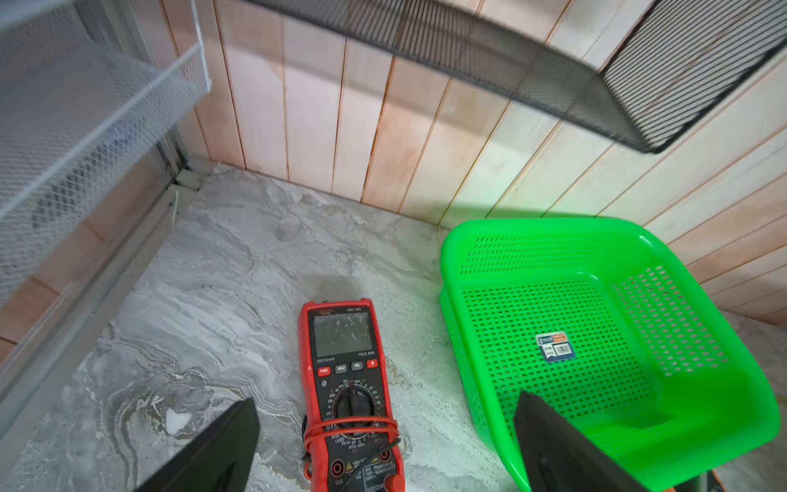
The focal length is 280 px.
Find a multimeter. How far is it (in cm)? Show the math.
Pixel: (351, 433)
Edge pixels: (305, 399), (388, 395)
Apparent size = √((388 − 305)² + (399 − 395)²) = 83 px
Real size ≈ 7.4 cm
Distance = focal length × real size ÷ apparent size = 280 × 7.4 ÷ 83 = 25.0 cm
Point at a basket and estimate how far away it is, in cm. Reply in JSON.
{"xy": [660, 386], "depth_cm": 37.5}
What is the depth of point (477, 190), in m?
0.404
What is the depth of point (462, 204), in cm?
42.8
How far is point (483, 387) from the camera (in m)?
0.234
